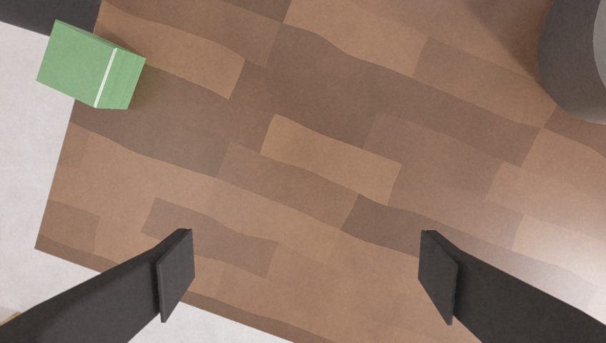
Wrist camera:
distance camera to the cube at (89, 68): 210 mm
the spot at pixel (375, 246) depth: 267 mm
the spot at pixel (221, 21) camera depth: 243 mm
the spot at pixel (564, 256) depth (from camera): 266 mm
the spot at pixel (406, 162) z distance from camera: 256 mm
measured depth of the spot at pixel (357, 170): 258 mm
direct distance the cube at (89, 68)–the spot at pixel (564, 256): 363 mm
